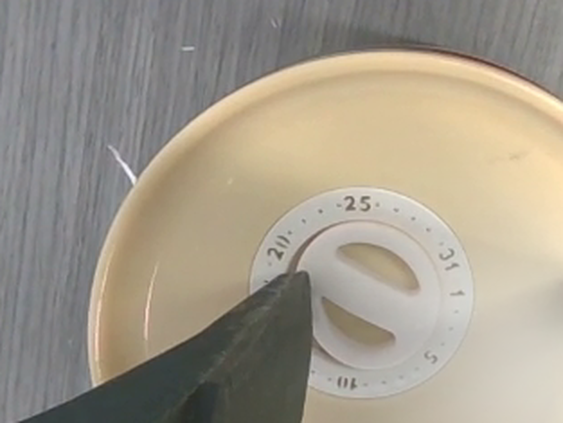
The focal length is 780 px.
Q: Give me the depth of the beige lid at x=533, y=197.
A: about 14.0 cm
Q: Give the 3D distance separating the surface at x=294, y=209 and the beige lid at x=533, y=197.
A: about 4.5 cm
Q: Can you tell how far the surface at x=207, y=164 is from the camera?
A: about 14.9 cm
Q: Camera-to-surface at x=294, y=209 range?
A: about 15.0 cm
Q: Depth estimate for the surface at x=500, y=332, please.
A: about 14.9 cm
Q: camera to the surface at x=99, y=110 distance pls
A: about 23.2 cm
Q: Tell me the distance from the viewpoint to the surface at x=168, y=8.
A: about 22.0 cm
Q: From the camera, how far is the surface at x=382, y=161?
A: about 14.4 cm
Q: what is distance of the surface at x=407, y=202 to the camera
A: about 14.5 cm
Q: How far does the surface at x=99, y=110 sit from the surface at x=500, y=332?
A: about 13.4 cm
